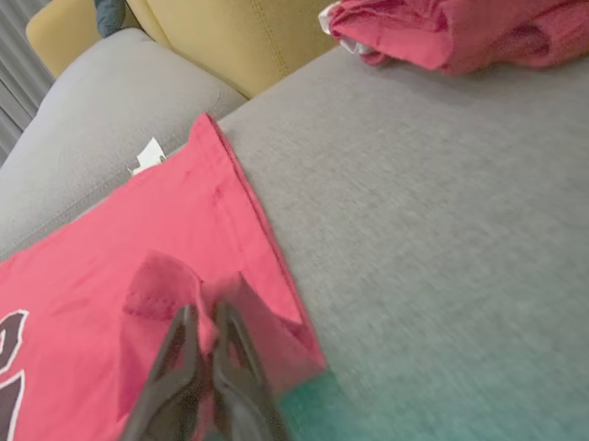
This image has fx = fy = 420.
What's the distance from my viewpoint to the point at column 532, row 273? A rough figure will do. 14 centimetres
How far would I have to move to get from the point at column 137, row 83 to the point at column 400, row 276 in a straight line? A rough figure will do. 77 centimetres
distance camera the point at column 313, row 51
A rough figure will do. 52 centimetres
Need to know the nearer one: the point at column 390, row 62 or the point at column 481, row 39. the point at column 481, row 39
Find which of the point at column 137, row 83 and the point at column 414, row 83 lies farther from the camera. the point at column 137, row 83
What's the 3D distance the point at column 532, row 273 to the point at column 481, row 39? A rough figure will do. 11 centimetres
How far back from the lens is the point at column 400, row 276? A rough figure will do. 15 centimetres
